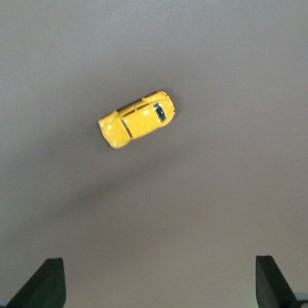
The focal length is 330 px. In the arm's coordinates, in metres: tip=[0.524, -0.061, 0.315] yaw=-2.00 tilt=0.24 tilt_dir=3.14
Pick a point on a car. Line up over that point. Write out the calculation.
Car: at (138, 120)
Where the gripper would land: (151, 117)
Error right in the picture ~ -0.017 m
Error up in the picture ~ -0.003 m
Picture right, in the arm's axes = (cos(yaw), sin(yaw)) = (cos(-2.00), sin(-2.00)) = (-0.416, -0.909)
Picture up, in the arm's axes = (-sin(yaw), cos(yaw)) = (0.909, -0.416)
Move = error right * picture right + error up * picture up = -0.017 * (-0.416, -0.909) + (-0.003) * (0.909, -0.416) = (0.004, 0.017) m
Goal = tip + move = (0.524, -0.061) + (0.004, 0.017) = (0.528, -0.044) m
Distance to move = sqrt(0.004**2 + 0.017**2) = 0.017 m
Lined up to begin with (within 0.02 m)? 0.017 < 0.02, so yes
